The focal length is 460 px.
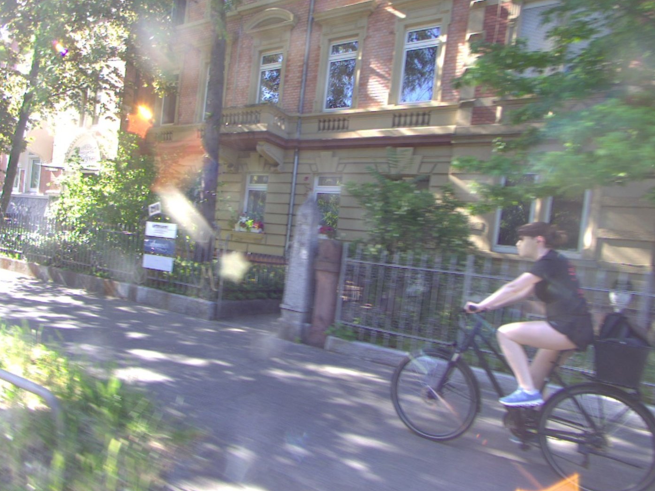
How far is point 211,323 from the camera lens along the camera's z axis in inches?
285

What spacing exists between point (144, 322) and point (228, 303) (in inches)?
61.9

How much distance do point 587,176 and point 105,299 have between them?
7857 millimetres

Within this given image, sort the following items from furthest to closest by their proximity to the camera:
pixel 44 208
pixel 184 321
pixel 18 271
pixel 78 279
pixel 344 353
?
pixel 44 208 > pixel 18 271 > pixel 78 279 > pixel 184 321 > pixel 344 353

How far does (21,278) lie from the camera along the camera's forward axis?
32.9ft

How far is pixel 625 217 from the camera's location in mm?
9787

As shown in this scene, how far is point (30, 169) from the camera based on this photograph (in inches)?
879

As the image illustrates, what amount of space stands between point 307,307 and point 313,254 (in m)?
0.73

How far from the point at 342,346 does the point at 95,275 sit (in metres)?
5.80

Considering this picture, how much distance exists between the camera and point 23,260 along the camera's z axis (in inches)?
420

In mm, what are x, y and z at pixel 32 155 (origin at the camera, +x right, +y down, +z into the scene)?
(-14799, -4355, 22242)

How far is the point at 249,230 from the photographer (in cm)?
1416

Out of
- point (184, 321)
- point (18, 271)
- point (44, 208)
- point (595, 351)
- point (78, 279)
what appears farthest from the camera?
point (44, 208)

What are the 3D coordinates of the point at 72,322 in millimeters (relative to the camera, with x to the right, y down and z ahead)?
(-3548, 1033, 6107)

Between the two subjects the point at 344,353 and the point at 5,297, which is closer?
the point at 344,353

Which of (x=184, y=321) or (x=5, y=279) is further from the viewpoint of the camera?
(x=5, y=279)

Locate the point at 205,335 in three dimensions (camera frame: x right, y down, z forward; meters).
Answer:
(-1.70, 1.20, 6.24)

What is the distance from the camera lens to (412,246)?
24.1 ft

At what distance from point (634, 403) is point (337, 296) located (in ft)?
12.4

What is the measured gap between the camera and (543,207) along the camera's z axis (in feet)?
34.6

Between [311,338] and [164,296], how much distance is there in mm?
3130

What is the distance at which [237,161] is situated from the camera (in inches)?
585

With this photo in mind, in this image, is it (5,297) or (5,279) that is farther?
(5,279)
